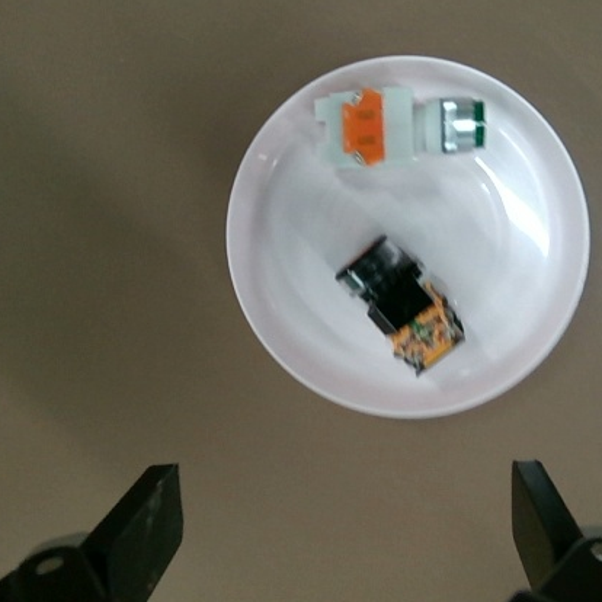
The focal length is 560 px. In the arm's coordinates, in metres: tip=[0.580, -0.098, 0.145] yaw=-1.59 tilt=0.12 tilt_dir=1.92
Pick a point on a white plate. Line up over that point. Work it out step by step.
White plate: at (493, 220)
Going straight down, the gripper lands at: (387, 344)
Error right in the image ≈ 0.054 m
Error up in the image ≈ 0.062 m
Image right, in the arm's axes = (cos(yaw), sin(yaw)) = (cos(-1.59), sin(-1.59)) = (-0.019, -1.000)
Image up, in the arm's axes = (-sin(yaw), cos(yaw)) = (1.000, -0.019)
Move = error right * image right + error up * image up = 0.054 * (-0.019, -1.000) + 0.062 * (1.000, -0.019) = (0.061, -0.055) m
New position = tip + move = (0.580, -0.098) + (0.061, -0.055) = (0.641, -0.153) m
Length of the move = sqrt(0.061^2 + (-0.055)^2) = 0.082 m
Lined up before moving (within 0.02 m)? 0.082 >= 0.02, so no
